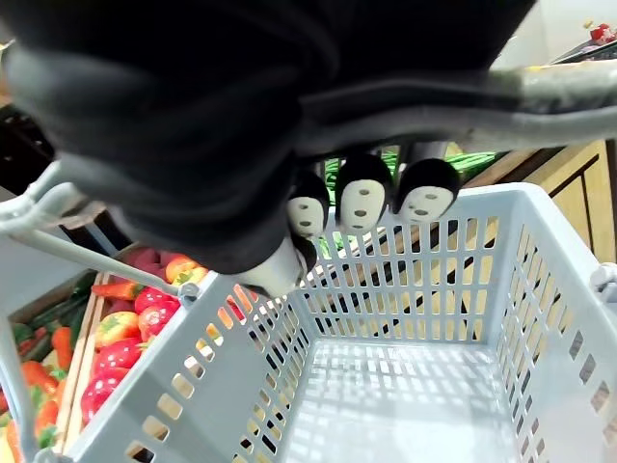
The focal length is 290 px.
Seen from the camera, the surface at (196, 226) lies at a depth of 2.6 inches.
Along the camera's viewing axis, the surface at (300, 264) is 4.2 inches out.
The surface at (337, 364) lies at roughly 14.1 inches from the camera.
